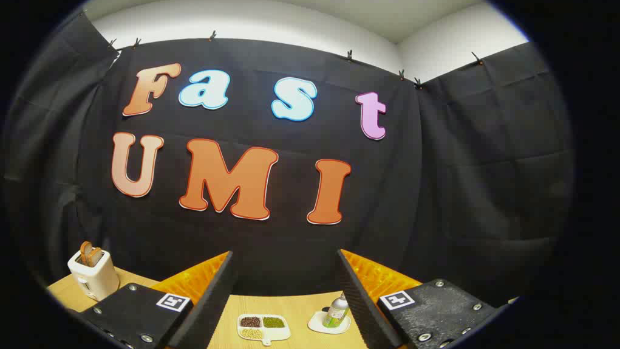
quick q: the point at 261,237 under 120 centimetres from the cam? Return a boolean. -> True
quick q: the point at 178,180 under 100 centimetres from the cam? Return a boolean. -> True
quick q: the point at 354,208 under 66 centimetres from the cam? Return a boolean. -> False
